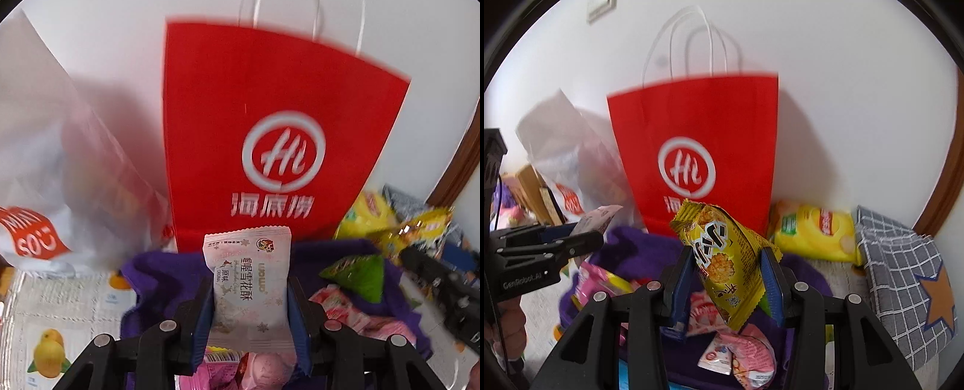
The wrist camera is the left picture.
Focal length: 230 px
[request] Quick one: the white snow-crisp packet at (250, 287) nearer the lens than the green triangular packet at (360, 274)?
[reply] Yes
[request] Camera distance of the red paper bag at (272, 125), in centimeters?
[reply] 19.1 centimeters
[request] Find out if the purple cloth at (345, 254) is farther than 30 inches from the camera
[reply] No
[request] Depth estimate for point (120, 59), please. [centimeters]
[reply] 20.3 centimeters
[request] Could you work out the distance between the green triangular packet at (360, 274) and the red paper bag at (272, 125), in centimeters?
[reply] 20.7 centimeters
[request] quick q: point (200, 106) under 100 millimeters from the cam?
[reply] No
